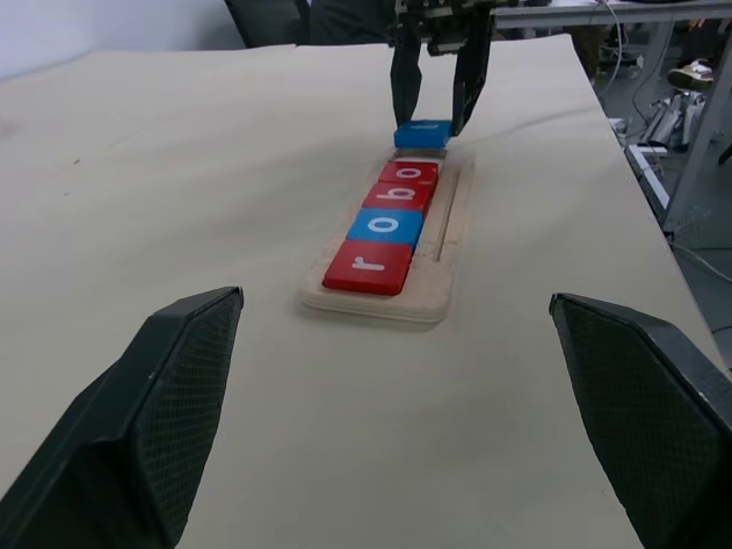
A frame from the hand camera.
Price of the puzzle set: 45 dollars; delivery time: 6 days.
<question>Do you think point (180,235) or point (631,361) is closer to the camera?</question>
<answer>point (631,361)</answer>
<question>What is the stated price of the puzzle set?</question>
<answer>The stated price of the puzzle set is 45 dollars.</answer>
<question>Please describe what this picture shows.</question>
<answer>A robotic gripper holds a blue tile at the far end of a wooden tray containing red and blue lettered tiles, while the dark jaws of another gripper frame the foreground.</answer>
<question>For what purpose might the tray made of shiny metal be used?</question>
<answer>The tray is made of pale wood rather than shiny metal, and it holds lettered tiles.</answer>
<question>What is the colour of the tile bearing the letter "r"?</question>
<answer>Red.</answer>
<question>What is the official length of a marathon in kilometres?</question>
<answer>A marathon is officially 42.195 kilometres long.</answer>
